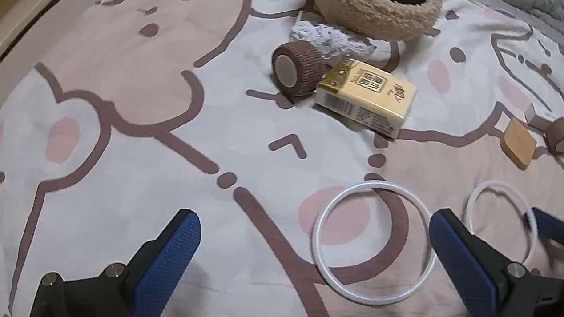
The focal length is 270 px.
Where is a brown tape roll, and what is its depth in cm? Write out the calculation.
Position in the image: (296, 62)
Edge pixels: (292, 41), (306, 95)
Span in pixels = √((306 − 292)² + (95 − 41)²) = 56 px
Actual span ≈ 4.6 cm
Distance = focal length × actual span / span in pixels = 270 × 4.6 / 56 = 22.2 cm
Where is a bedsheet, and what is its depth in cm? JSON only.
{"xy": [155, 110], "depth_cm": 20.1}
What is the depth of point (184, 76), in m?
0.231
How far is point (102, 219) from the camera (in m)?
0.139
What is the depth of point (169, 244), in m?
0.080
